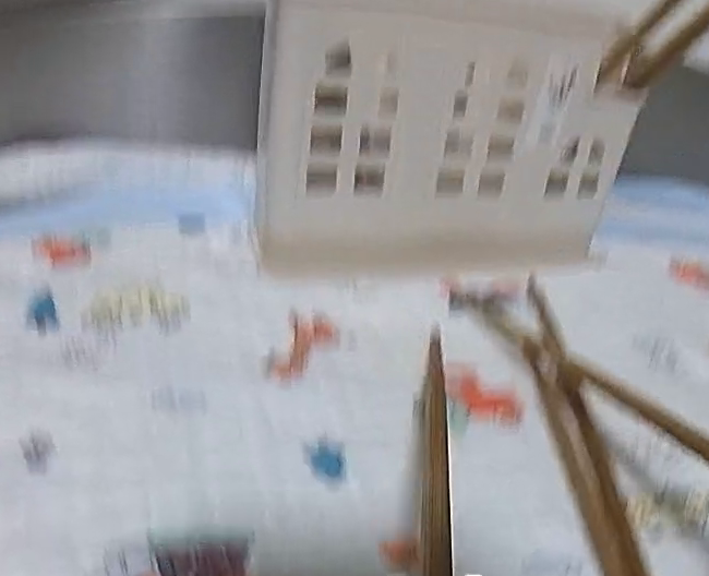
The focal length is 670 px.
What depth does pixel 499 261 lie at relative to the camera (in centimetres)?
35.4

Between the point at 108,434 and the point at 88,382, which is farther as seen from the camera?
the point at 88,382

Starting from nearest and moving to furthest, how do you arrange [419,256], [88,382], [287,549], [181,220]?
[287,549] < [88,382] < [419,256] < [181,220]

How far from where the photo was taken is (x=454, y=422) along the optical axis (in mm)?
256

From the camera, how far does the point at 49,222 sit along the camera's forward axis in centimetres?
35.7

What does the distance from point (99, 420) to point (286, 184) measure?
134mm

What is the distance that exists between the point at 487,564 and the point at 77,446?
0.498ft

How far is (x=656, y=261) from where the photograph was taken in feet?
1.304

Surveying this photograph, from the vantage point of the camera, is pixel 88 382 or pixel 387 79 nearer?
pixel 88 382

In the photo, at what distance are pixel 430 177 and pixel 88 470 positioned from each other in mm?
199

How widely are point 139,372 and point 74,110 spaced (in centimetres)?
20.1

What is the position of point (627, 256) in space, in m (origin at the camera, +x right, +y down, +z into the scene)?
(0.168, -0.024, 0.396)

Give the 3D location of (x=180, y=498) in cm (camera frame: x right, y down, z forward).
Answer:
(-6.0, 6.8, 21.3)

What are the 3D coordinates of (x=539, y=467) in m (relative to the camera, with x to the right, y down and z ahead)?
(0.069, 0.067, 0.239)

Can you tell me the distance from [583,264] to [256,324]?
19.3cm

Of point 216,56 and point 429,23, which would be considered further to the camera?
point 216,56

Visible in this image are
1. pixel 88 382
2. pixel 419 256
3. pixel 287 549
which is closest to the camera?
pixel 287 549

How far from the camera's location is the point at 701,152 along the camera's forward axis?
1.579 feet

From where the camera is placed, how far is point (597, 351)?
306 mm

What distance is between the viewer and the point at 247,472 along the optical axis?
225mm

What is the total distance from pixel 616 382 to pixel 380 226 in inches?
5.28

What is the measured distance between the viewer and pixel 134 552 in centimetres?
19.3

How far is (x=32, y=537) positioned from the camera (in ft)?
0.632
